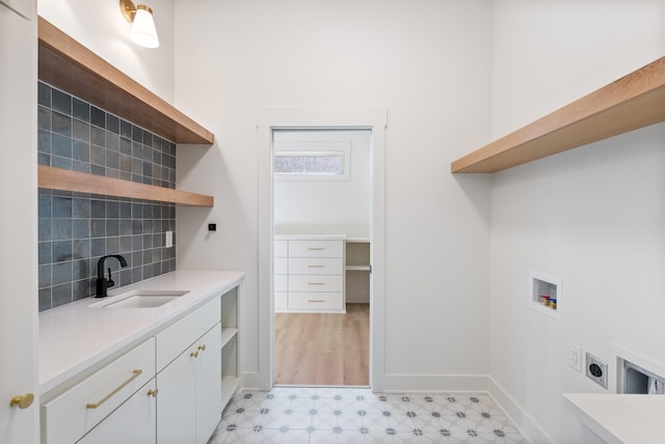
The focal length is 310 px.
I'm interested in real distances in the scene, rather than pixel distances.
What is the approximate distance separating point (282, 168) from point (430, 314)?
10.4 ft

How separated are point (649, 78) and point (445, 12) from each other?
182 centimetres

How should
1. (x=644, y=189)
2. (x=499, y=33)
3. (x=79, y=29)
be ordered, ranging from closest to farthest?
(x=644, y=189), (x=79, y=29), (x=499, y=33)

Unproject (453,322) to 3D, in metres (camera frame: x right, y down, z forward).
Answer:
(0.88, 0.73, 2.25)

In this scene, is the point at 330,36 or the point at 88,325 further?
the point at 330,36

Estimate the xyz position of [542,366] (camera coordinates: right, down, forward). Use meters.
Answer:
(1.15, 0.79, 1.70)

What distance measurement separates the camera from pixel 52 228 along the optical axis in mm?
1353

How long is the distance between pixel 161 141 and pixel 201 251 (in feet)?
2.69

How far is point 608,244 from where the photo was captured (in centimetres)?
128

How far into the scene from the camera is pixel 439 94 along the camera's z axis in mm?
2236

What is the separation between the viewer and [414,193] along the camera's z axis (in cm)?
225

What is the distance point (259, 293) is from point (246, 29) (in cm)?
192

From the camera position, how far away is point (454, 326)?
2254 millimetres

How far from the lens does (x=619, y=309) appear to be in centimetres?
123

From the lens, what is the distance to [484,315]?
2.25 metres

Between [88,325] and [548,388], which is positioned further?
[548,388]

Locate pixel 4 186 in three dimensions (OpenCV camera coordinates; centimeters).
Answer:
(-67, -7, 63)

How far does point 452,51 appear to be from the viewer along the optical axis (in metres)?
2.23

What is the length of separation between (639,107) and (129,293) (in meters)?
2.26

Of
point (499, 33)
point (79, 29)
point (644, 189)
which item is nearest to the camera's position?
point (644, 189)

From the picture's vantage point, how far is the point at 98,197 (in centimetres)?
161

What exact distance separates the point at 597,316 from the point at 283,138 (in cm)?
410
